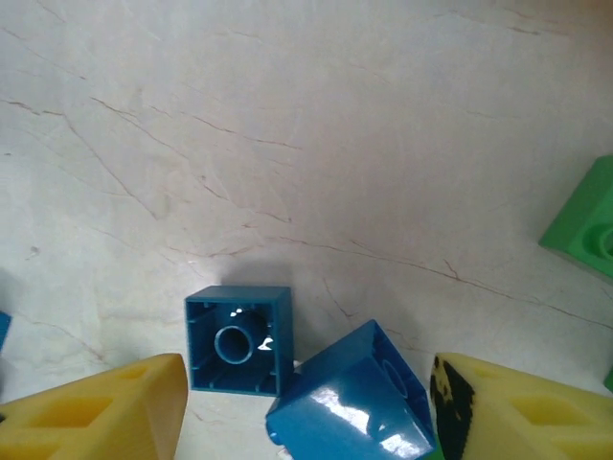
* **wrist cam up-down from the tool axis to the green lego near (579, 234) (millimetres; positive means up):** 28
* **the blue brick near (239, 325) L/R of the jaws:** left
* **lateral correction for the green lego near (579, 234):** right
